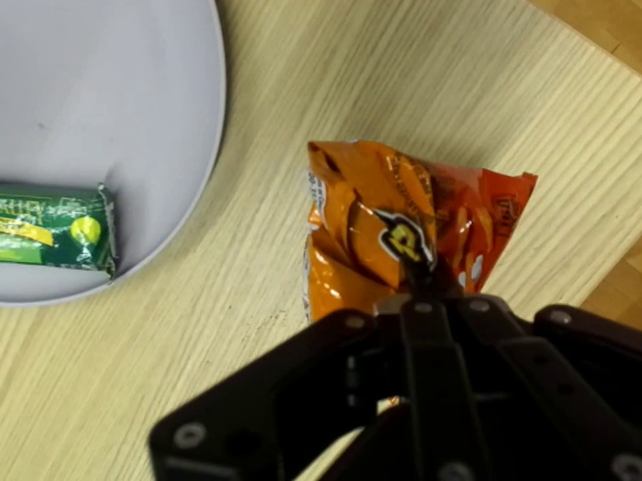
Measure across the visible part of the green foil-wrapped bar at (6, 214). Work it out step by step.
Actual span ≈ 4.1 cm
Edge pixels: (4, 261), (8, 184)
Apparent span = √((8 - 4)² + (261 - 184)²) = 77 px
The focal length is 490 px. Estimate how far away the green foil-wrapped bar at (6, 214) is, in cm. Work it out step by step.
Depth = focal length · actual span / apparent span = 490 · 4.1 / 77 = 26.1 cm
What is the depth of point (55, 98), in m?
0.255
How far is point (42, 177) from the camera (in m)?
0.270
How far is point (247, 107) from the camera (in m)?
0.257
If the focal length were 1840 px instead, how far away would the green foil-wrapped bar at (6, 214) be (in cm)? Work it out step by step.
Depth = focal length · actual span / apparent span = 1840 · 4.1 / 77 = 98.0 cm
